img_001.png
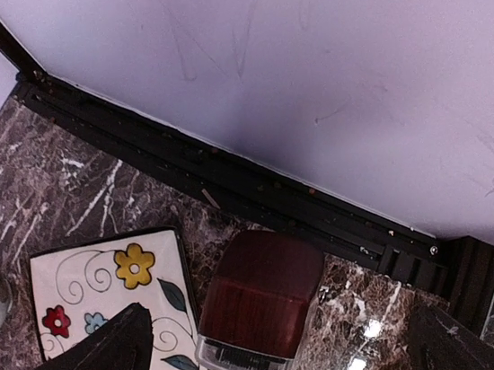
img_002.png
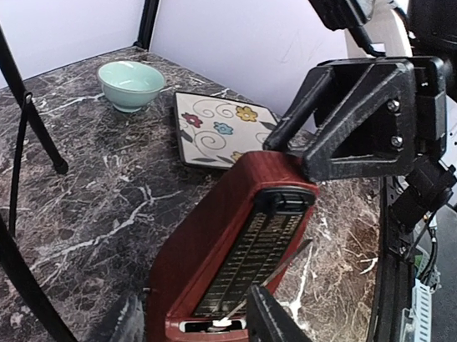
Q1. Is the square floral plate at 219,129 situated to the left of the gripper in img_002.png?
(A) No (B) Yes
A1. A

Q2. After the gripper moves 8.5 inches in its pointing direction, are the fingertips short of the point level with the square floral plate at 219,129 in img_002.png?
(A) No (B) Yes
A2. B

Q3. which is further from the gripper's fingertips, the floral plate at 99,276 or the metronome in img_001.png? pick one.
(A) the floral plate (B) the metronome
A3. A

